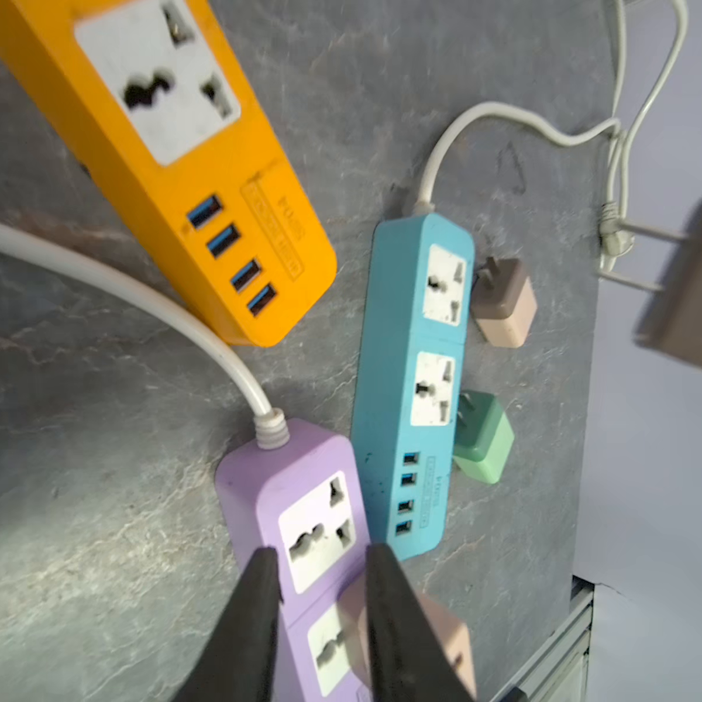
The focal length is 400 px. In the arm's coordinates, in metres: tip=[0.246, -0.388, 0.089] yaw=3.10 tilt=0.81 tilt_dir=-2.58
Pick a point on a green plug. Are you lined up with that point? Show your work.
Green plug: at (485, 437)
Where the gripper would land if lowered vertically: (182, 481)
Gap right in the picture ~ 0.179 m
Gap up in the picture ~ -0.010 m (as if seen from straight overhead; perspective puts the point's pixel above the landing spot)
Picture right, in the arm's axes = (cos(yaw), sin(yaw)) = (cos(3.10), sin(3.10)) = (-0.999, 0.042)
Picture up, in the arm's axes = (-sin(yaw), cos(yaw)) = (-0.042, -0.999)
Move = gap right * picture right + gap up * picture up = 0.179 * (-0.999, 0.042) + (-0.010) * (-0.042, -0.999) = (-0.178, 0.018) m
Target = tip + move = (0.246, -0.388) + (-0.178, 0.018) = (0.068, -0.370) m
Length of the move = sqrt((-0.178)**2 + 0.018**2) = 0.179 m
Lined up (within 0.02 m)? 0.179 >= 0.02, so no
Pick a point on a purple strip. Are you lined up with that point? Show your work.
Purple strip: at (293, 474)
Where the gripper would land if lowered vertically: (182, 481)
Gap right in the picture ~ 0.029 m
Gap up in the picture ~ 0.004 m
Picture right, in the arm's axes = (cos(yaw), sin(yaw)) = (cos(3.10), sin(3.10)) = (-0.999, 0.042)
Picture up, in the arm's axes = (-sin(yaw), cos(yaw)) = (-0.042, -0.999)
Move = gap right * picture right + gap up * picture up = 0.029 * (-0.999, 0.042) + 0.004 * (-0.042, -0.999) = (-0.029, -0.003) m
Target = tip + move = (0.246, -0.388) + (-0.029, -0.003) = (0.217, -0.391) m
Length of the move = sqrt((-0.029)**2 + (-0.003)**2) = 0.029 m
Lined up (within 0.02 m)? 0.029 >= 0.02, so no
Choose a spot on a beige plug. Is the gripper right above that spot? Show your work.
Beige plug: at (505, 305)
Where the gripper would land if lowered vertically: (182, 481)
Gap right in the picture ~ 0.200 m
Gap up in the picture ~ 0.067 m
Picture right, in the arm's axes = (cos(yaw), sin(yaw)) = (cos(3.10), sin(3.10)) = (-0.999, 0.042)
Picture up, in the arm's axes = (-sin(yaw), cos(yaw)) = (-0.042, -0.999)
Move = gap right * picture right + gap up * picture up = 0.200 * (-0.999, 0.042) + 0.067 * (-0.042, -0.999) = (-0.203, -0.059) m
Target = tip + move = (0.246, -0.388) + (-0.203, -0.059) = (0.043, -0.447) m
Length of the move = sqrt((-0.203)**2 + (-0.059)**2) = 0.211 m
Lined up (within 0.02 m)? 0.211 >= 0.02, so no
